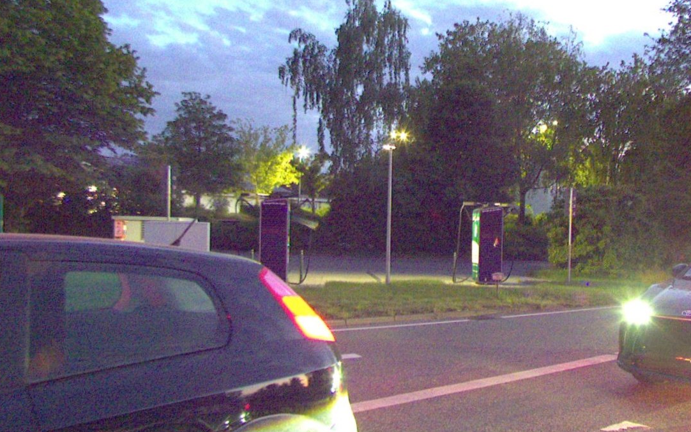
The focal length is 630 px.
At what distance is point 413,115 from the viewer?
37.1 metres

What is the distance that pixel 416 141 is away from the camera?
122ft

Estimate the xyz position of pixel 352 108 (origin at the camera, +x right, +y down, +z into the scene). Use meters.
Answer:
(0.46, -5.93, 36.66)

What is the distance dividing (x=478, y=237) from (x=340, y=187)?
1723 cm

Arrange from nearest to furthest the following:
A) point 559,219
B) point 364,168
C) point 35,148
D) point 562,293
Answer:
point 562,293
point 35,148
point 559,219
point 364,168

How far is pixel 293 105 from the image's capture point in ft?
116

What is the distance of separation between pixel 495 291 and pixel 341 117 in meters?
21.9

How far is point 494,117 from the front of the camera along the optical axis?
35647 mm

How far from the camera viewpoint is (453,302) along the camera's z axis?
13161mm

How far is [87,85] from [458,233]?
2205 cm

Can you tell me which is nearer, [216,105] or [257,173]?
[216,105]

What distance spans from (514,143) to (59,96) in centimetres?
2331

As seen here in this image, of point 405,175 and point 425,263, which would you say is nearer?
point 425,263

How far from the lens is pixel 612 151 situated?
52054mm

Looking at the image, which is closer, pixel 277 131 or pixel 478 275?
pixel 478 275

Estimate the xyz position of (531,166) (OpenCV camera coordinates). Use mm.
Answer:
(12488, -3216, 41514)

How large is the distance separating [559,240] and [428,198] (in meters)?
13.1

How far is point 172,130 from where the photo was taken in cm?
4792

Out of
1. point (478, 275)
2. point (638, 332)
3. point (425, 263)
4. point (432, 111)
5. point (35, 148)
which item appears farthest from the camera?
point (432, 111)

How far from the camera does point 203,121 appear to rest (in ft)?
155

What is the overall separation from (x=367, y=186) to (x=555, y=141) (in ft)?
54.4

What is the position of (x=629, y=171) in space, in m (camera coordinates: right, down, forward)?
(25.55, -3.83, 55.10)

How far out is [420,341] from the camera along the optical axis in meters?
9.21
